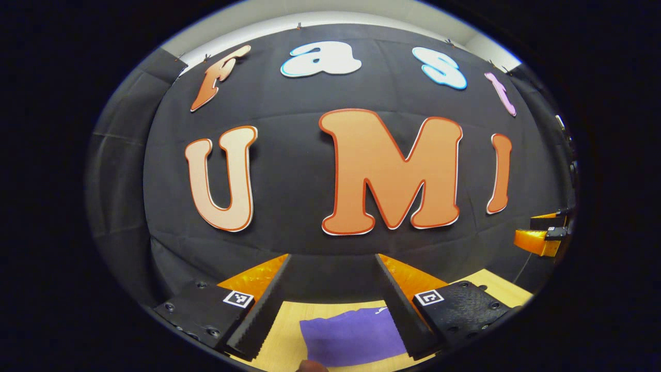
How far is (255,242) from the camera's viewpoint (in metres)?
0.418

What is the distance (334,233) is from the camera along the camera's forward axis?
0.386 meters

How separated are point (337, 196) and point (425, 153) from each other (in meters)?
0.242

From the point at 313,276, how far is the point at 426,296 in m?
0.455

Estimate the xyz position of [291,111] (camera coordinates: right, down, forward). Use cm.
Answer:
(-9.8, -22.3, 36.8)

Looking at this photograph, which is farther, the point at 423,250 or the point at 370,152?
the point at 423,250

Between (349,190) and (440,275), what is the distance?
523 millimetres

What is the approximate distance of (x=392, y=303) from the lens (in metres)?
0.079

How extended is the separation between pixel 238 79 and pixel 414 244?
0.802 m

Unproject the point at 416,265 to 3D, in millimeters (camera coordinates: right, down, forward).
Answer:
(272, 273, 416)

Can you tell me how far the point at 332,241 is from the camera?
0.397 m

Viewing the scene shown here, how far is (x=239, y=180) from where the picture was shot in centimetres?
37.8

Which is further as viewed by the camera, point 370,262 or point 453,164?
point 370,262

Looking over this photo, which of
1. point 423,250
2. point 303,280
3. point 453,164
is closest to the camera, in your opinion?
point 453,164

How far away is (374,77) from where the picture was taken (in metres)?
0.352

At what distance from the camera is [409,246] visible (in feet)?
1.287

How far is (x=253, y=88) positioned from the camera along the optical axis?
14.78 inches

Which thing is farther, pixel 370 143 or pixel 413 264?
pixel 413 264

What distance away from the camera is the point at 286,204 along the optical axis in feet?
1.271

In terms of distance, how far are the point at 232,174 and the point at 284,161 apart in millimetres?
151

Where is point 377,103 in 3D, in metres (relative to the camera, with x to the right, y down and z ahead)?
(0.119, -0.249, 0.354)

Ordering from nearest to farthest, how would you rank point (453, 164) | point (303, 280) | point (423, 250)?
point (453, 164), point (423, 250), point (303, 280)

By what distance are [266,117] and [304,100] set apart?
111mm
